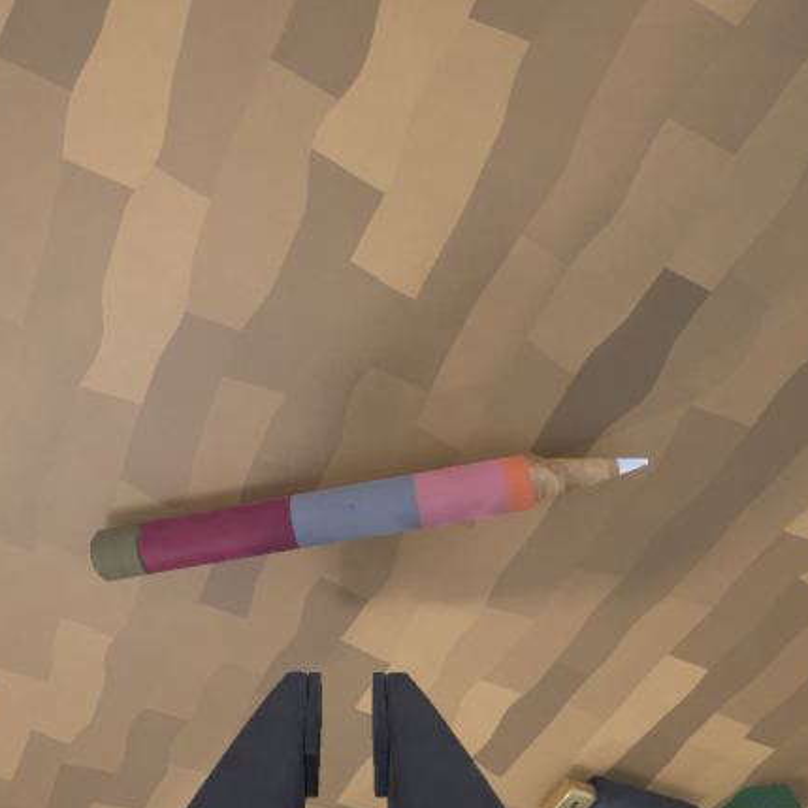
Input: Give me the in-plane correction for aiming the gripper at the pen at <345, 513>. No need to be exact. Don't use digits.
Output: Left: zero centimetres and up: three centimetres
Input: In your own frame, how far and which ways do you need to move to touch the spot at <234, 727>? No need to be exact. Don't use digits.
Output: Left: three centimetres, down: four centimetres and forward: three centimetres
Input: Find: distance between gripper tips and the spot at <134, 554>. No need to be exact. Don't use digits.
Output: Five centimetres
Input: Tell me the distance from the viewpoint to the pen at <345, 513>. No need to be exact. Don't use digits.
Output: Thirteen centimetres
